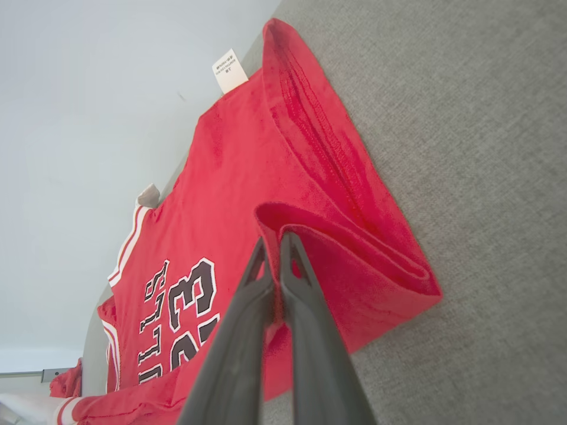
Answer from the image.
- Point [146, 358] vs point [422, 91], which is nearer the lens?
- point [422, 91]
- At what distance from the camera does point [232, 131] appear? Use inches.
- about 10.4 inches
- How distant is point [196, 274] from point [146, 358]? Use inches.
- about 4.4 inches
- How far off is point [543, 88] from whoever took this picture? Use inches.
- about 4.2 inches
